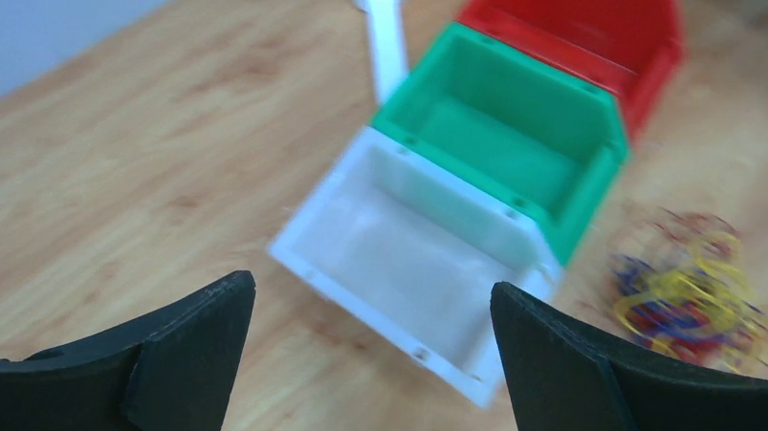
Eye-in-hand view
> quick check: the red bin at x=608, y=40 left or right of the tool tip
Right
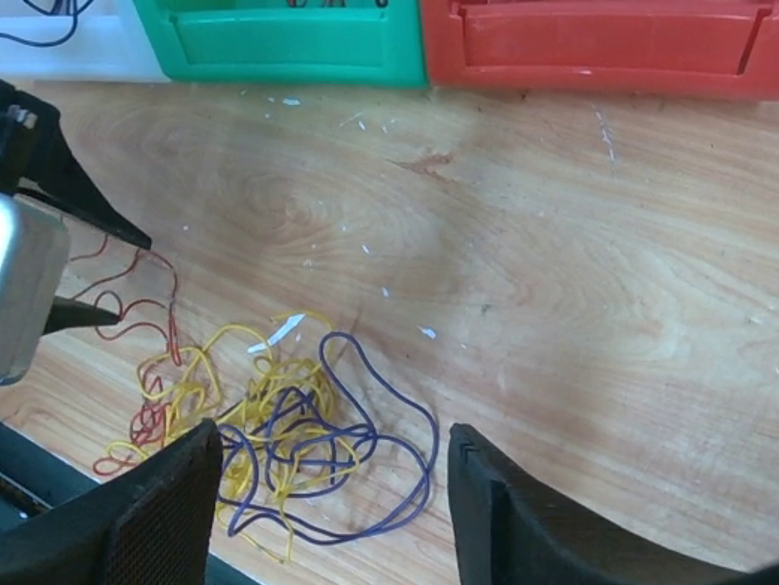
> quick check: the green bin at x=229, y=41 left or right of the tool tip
Left
